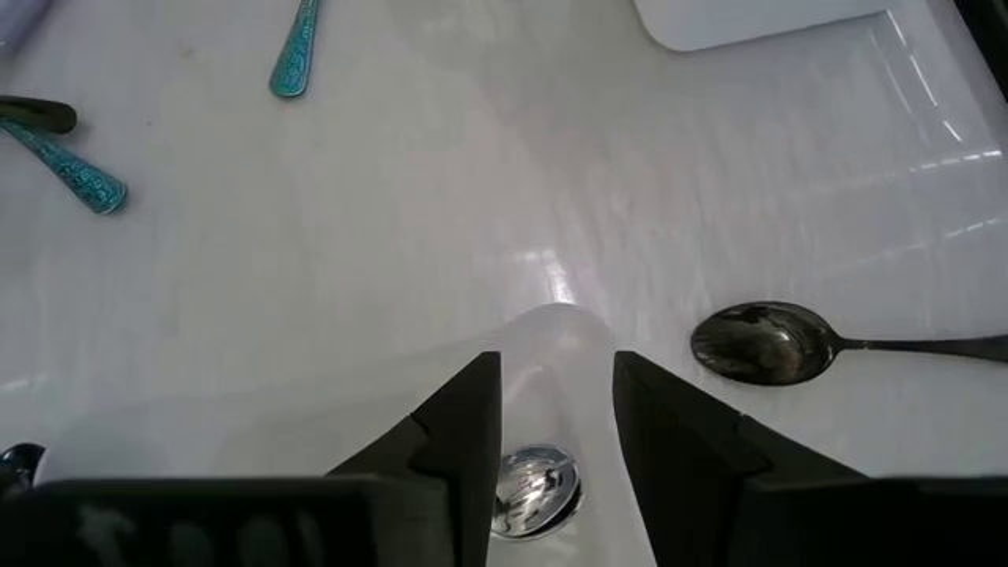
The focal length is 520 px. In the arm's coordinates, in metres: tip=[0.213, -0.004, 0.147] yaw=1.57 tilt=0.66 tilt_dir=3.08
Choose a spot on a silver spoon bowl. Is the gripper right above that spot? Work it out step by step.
Silver spoon bowl: at (536, 479)
Spot straight below the gripper: (518, 415)
Gap right in the picture ≈ 0.005 m
Gap up in the picture ≈ -0.028 m
Picture right, in the arm's axes = (cos(yaw), sin(yaw)) = (cos(1.57), sin(1.57)) = (0.001, 1.000)
Picture up, in the arm's axes = (-sin(yaw), cos(yaw)) = (-1.000, 0.001)
Move = gap right × picture right + gap up × picture up = 0.005 × (0.001, 1.000) + (-0.028) × (-1.000, 0.001) = (0.028, 0.005) m
Goal = tip + move = (0.213, -0.004) + (0.028, 0.005) = (0.241, 0.001) m
Distance to move = √(0.028² + 0.005²) = 0.028 m
Lined up (within 0.02 m)? 0.028 ≥ 0.02, so no
